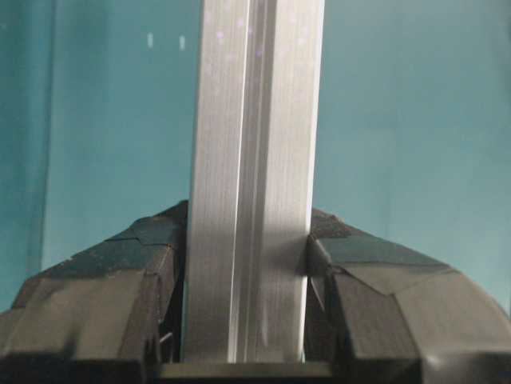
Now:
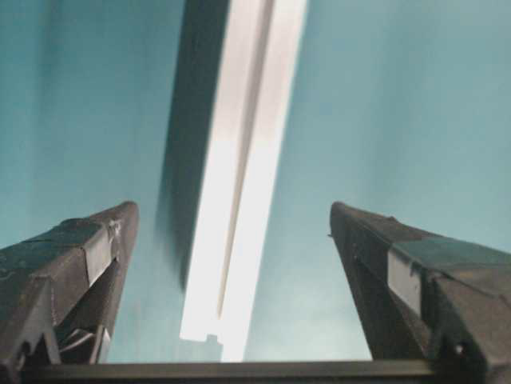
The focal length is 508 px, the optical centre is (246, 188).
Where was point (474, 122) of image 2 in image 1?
[378, 155]
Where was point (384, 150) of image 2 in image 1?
[326, 174]
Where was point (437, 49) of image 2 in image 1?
[353, 115]
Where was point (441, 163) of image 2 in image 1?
[361, 179]
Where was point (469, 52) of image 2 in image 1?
[371, 116]
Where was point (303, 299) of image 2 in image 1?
hidden
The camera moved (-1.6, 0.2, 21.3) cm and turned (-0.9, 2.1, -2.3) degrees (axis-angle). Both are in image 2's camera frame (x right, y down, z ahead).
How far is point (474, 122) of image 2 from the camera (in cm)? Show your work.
Same point in image 1: (378, 155)
Lens distortion: small
With the camera's turn undone = (378, 155) rotated by (0.9, -2.1, 2.3) degrees = (360, 152)
Shift in x = 360 - 474 = -114 px
Pixels from centre = 360 - 246 = 114 px
Depth = (focal length * move right - pixels from centre * move ahead) / shift = (508 * (-1.6) - 114 * 21.3) / (-114) = (-812.8 - 2428.2) / (-114) = -3241 / (-114) = 28.4 cm
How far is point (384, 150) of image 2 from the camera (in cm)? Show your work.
Same point in image 1: (326, 174)
Lens distortion: small
With the camera's turn undone = (326, 174) rotated by (0.9, -2.1, 2.3) degrees = (308, 169)
Shift in x = 308 - 384 = -76 px
Pixels from centre = 308 - 246 = 62 px
Depth = (focal length * move right - pixels from centre * move ahead) / shift = (508 * (-1.6) - 62 * 21.3) / (-76) = (-812.8 - 1320.6) / (-76) = -2133.4 / (-76) = 28.1 cm
